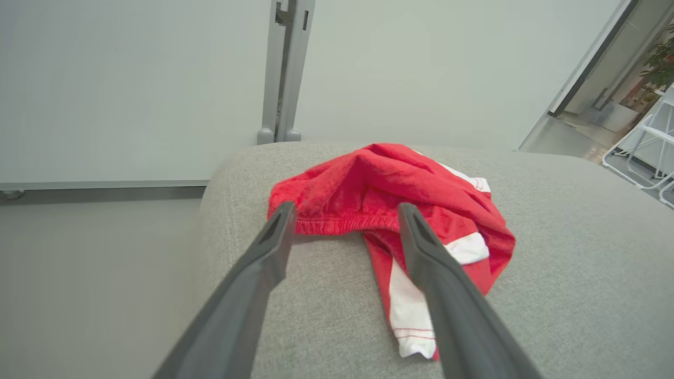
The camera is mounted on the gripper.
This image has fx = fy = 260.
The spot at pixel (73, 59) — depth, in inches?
17.1
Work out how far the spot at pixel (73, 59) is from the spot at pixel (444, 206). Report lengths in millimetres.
648
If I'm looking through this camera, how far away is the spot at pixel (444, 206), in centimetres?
22.5
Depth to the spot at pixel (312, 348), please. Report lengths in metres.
0.181
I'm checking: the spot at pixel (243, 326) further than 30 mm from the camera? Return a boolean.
true
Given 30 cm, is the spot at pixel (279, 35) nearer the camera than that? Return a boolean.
false
